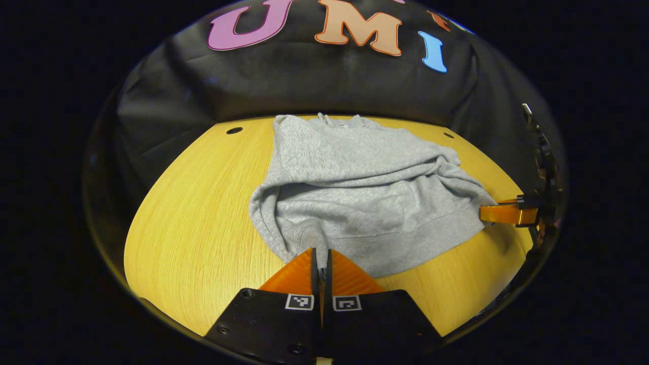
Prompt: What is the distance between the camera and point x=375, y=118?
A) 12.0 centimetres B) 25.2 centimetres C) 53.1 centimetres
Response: C) 53.1 centimetres

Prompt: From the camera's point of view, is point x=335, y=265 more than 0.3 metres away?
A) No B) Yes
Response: A) No

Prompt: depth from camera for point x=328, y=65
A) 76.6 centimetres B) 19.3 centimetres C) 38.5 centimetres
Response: C) 38.5 centimetres

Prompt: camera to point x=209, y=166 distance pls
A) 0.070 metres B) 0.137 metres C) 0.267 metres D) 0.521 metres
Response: C) 0.267 metres

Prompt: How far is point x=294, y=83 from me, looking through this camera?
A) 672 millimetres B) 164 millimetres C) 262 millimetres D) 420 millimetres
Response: D) 420 millimetres

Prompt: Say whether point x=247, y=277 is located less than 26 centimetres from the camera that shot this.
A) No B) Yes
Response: B) Yes

